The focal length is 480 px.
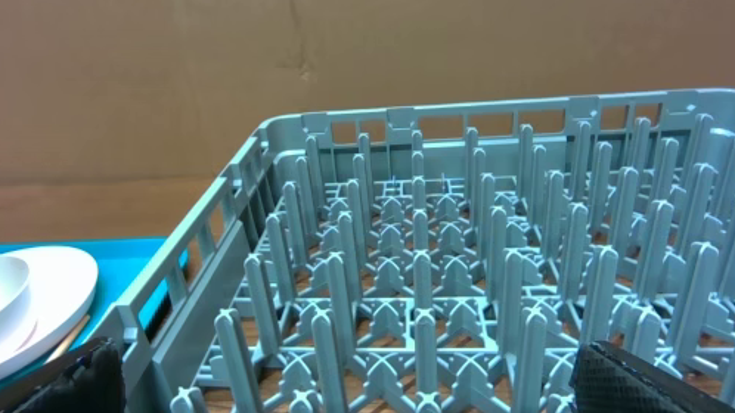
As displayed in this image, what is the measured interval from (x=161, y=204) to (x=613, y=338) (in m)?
0.511

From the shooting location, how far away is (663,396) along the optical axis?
0.073m

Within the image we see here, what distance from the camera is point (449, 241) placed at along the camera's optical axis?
1.399 ft

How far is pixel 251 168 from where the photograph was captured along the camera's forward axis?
1.481ft

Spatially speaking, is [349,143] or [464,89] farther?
[464,89]

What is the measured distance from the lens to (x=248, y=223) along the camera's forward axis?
0.429m

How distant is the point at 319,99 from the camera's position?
0.594 metres

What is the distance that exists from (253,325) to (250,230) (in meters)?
0.091

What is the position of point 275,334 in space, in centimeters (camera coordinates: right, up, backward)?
(-6.3, -8.6, -32.5)

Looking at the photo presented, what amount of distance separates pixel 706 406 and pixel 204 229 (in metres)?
0.327

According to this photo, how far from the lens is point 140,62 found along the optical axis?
1.945 ft

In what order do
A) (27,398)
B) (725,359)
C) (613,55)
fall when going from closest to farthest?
(27,398) < (725,359) < (613,55)

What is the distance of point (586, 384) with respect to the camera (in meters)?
0.093

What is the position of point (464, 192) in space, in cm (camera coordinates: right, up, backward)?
(10.1, 1.5, -50.6)

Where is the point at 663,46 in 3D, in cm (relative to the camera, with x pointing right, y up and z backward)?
(32.6, 17.7, -53.1)

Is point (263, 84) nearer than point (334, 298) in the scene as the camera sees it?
No

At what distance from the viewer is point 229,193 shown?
15.54 inches

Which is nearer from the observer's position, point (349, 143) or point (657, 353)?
point (657, 353)

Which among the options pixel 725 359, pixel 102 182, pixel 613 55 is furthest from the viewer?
pixel 102 182

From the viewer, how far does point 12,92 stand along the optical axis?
628mm

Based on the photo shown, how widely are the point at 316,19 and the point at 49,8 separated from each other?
34.1cm

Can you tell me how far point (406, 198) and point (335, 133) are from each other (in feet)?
0.368

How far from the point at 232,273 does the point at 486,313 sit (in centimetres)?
19.8
